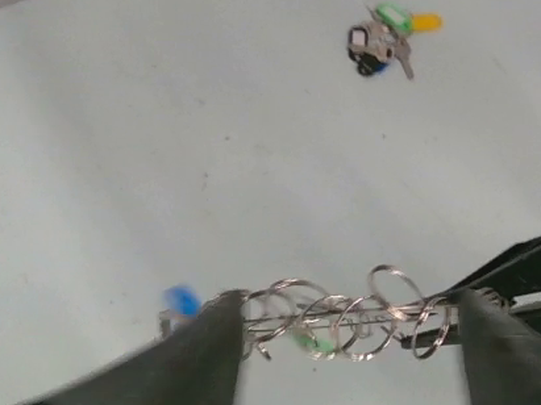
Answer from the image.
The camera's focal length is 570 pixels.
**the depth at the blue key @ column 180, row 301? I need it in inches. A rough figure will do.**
21 in

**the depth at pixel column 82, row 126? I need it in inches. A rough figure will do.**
24 in

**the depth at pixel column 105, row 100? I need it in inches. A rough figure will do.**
24 in

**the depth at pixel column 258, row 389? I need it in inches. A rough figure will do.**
20 in

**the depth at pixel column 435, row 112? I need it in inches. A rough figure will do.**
25 in

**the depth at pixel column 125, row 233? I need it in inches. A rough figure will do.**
22 in

